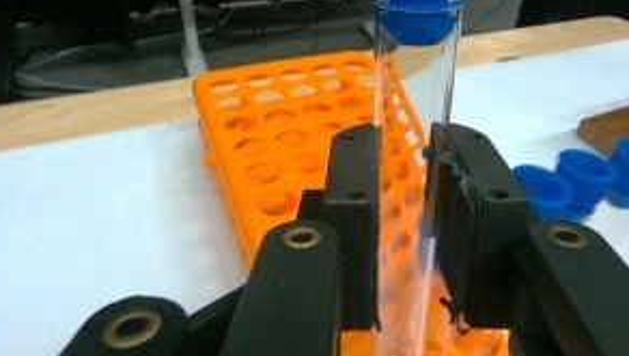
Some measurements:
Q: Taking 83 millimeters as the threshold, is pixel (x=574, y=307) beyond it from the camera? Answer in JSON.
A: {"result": false}
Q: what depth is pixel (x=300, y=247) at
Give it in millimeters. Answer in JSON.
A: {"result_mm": 69}
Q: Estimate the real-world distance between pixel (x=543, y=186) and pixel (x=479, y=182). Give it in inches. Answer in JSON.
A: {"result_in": 2.2}
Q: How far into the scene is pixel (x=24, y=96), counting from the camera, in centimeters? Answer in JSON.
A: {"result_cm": 156.7}
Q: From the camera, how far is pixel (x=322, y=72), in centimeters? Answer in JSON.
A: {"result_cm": 31.8}
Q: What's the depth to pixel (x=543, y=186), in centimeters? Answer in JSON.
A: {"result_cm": 11.9}
